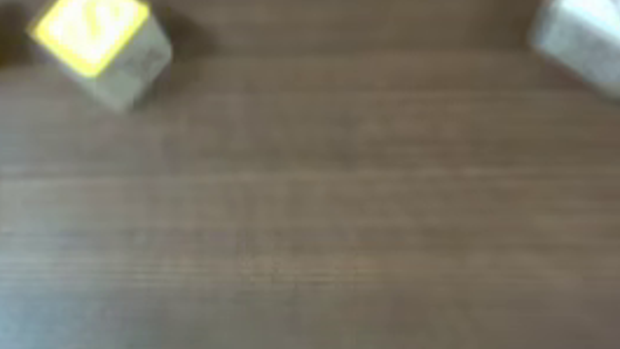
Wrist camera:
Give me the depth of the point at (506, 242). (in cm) 24.3 centimetres
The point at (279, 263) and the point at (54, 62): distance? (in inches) 4.5 inches
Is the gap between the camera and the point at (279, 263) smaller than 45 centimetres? Yes
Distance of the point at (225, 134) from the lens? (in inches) 10.2 inches
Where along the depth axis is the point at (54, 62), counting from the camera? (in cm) 27.5 centimetres
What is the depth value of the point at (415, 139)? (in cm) 25.5 centimetres
